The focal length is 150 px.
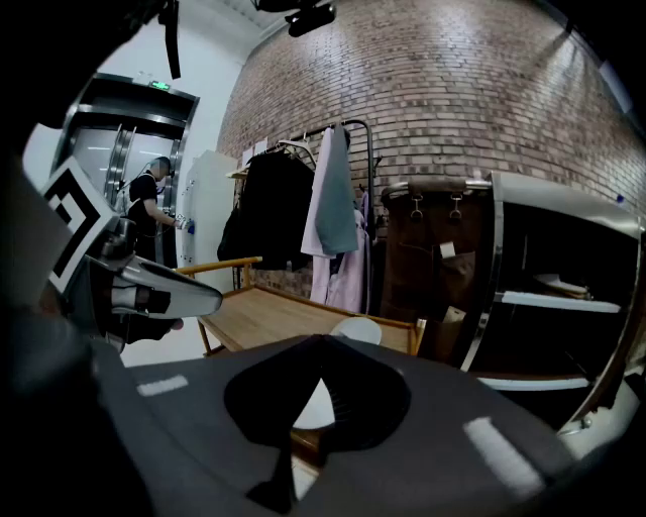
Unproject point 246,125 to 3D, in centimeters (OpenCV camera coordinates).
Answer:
(-95.8, -165.8, 141.8)

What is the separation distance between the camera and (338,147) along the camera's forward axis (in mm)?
450

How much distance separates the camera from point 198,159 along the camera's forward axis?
1.24 metres

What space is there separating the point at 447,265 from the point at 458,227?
115 mm

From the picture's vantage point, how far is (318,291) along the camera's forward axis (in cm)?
66.9

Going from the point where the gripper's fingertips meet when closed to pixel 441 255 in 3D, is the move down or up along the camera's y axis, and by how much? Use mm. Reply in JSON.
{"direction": "up", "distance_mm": 60}

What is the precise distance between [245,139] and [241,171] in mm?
1121

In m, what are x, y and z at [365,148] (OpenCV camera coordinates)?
(0.261, -0.684, 0.812)

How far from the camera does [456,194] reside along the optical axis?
0.967 feet

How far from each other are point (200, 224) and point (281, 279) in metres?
1.07

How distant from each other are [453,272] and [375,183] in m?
0.70

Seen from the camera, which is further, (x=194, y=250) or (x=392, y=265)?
(x=194, y=250)

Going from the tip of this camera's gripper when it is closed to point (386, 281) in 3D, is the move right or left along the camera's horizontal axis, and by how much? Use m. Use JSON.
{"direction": "right", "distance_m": 0.211}

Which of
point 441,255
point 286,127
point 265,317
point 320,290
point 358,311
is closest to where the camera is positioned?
point 441,255

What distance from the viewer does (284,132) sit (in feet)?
3.69

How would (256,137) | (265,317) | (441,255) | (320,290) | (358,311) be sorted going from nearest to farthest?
(441,255) < (265,317) < (358,311) < (320,290) < (256,137)

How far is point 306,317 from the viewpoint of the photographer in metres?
0.43

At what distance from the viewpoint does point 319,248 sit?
50.6cm

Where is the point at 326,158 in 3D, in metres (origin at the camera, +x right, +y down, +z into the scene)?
(0.009, -0.351, 0.475)

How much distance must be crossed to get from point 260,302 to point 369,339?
38.4 centimetres

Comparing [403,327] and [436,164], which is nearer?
[403,327]

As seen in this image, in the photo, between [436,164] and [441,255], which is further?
[436,164]

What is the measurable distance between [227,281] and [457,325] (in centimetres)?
210.5

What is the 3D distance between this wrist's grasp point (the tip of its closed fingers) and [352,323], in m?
0.30

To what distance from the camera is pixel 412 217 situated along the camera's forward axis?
1.272ft

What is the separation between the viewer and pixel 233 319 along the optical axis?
1.292 feet

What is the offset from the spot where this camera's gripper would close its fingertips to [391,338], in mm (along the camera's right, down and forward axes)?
(169, 140, 221)
